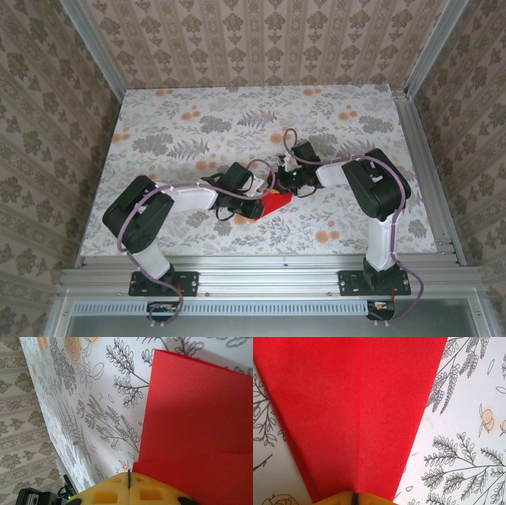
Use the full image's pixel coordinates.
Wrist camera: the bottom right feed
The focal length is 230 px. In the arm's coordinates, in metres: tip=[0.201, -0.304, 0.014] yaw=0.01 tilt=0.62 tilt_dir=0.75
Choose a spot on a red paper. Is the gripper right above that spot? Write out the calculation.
Red paper: at (348, 397)
Where the gripper would land: (352, 501)
Offset right in the picture ≈ -0.002 m
Offset up in the picture ≈ 0.043 m
Picture right, in the arm's axes = (cos(yaw), sin(yaw)) = (cos(0.01), sin(0.01)) = (1.000, 0.010)
Picture up, in the arm's axes = (-sin(yaw), cos(yaw)) = (-0.010, 1.000)
Move = offset right × picture right + offset up × picture up = -0.002 × (1.000, 0.010) + 0.043 × (-0.010, 1.000) = (-0.002, 0.043) m
Target = tip + move = (0.201, -0.304) + (-0.002, 0.043) = (0.199, -0.261) m
Length of the move = √((-0.002)² + 0.043²) = 0.043 m
Lined up (within 0.02 m)? 0.043 ≥ 0.02, so no
